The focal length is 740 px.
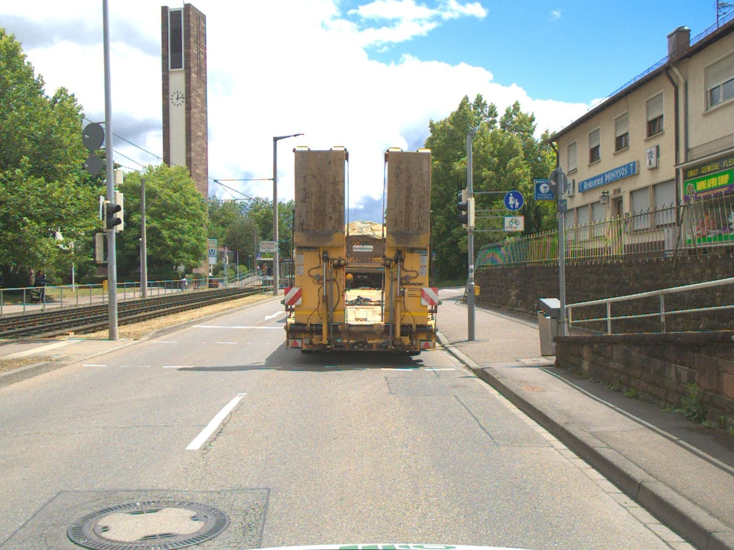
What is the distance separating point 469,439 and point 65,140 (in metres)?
34.9

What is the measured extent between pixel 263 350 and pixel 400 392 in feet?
18.3

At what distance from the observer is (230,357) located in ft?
44.4

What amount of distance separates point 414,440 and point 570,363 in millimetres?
4765

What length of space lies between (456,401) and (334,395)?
1.50 m

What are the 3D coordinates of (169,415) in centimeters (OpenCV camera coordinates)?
(-212, 144, 793)

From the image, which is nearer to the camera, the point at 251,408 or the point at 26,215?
the point at 251,408

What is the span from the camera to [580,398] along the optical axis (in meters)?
8.38

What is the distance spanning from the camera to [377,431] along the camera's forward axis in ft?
23.5

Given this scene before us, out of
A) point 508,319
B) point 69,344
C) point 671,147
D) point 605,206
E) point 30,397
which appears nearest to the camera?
point 30,397

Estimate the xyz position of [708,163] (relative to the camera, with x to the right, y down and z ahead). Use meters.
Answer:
(10.22, -3.18, 22.24)

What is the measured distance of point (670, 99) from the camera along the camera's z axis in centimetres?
2529

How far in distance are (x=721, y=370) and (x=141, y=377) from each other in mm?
7742

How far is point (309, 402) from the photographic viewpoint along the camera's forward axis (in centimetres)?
886

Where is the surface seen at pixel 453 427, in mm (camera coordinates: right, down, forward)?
(862, 1457, 7436)

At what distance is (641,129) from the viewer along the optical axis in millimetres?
27803

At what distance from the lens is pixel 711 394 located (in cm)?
682

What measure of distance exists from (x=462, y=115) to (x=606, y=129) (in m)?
33.3

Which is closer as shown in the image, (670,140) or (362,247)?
(362,247)

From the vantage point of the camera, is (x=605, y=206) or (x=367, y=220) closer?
(x=367, y=220)

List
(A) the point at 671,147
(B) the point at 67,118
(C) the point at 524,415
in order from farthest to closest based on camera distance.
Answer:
(B) the point at 67,118, (A) the point at 671,147, (C) the point at 524,415

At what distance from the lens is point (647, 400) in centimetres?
805

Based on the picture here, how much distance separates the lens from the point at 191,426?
7.48 meters
